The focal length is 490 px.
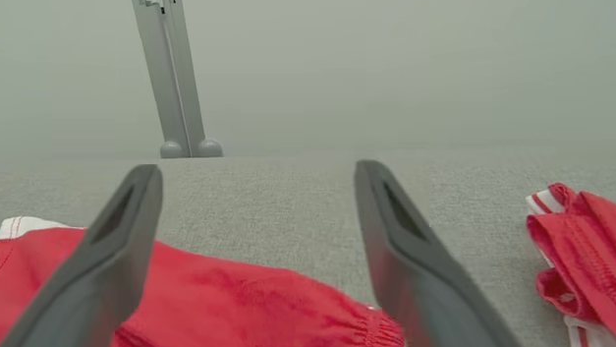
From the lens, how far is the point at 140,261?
0.089 meters

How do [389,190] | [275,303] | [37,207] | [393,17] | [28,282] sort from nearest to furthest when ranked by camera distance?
1. [389,190]
2. [275,303]
3. [28,282]
4. [37,207]
5. [393,17]

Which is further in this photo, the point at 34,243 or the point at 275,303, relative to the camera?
the point at 34,243

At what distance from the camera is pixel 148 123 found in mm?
792

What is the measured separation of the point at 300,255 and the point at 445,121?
47.9 cm

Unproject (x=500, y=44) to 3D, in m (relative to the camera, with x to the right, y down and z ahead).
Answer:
(0.258, -0.174, 0.684)

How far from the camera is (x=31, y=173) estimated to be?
0.477m

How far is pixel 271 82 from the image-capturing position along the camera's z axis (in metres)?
0.738

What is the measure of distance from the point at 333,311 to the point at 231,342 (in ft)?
0.169

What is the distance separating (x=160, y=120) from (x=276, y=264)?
0.536 m

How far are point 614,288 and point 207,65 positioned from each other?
0.608 m

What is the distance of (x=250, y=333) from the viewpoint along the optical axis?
0.776ft

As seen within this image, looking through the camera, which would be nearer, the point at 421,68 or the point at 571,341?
the point at 571,341

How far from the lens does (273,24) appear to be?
69.2cm

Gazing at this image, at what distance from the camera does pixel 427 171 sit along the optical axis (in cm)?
43.8

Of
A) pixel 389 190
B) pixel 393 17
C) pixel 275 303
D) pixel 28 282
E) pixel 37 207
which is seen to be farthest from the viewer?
pixel 393 17

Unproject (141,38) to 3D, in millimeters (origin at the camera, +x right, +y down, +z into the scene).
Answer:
(-256, -208, 718)

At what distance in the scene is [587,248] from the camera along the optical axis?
0.270m

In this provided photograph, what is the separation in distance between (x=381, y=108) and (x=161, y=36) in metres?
0.352

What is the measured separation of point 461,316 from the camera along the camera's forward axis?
0.249 ft

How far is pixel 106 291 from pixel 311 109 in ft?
2.263

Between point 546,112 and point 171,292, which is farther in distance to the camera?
point 546,112

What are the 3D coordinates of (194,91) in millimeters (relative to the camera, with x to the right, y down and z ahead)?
(-181, -130, 761)
